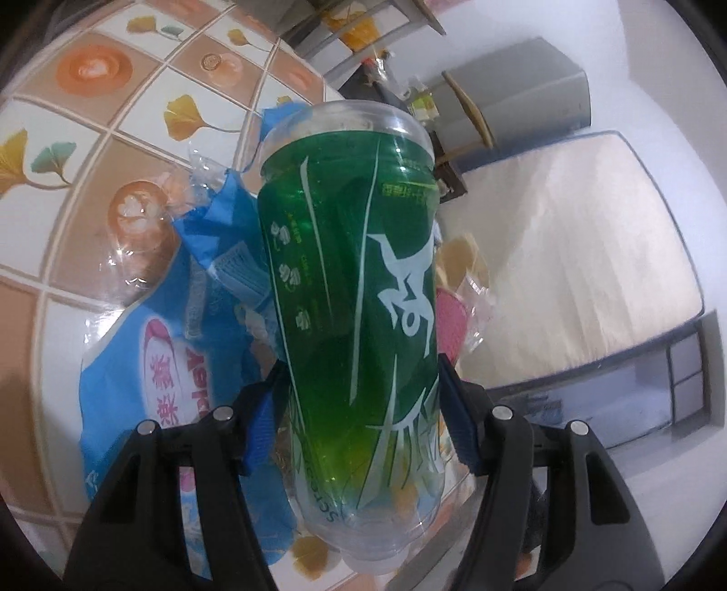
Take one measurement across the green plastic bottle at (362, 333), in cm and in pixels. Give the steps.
True size ≈ 5.3 cm
Edge pixels: (283, 343), (435, 324)
Size in pixels = sqrt((435 - 283)^2 + (343 - 324)^2) = 153 px
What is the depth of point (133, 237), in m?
0.10
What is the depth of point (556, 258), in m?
1.38
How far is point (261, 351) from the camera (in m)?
0.15
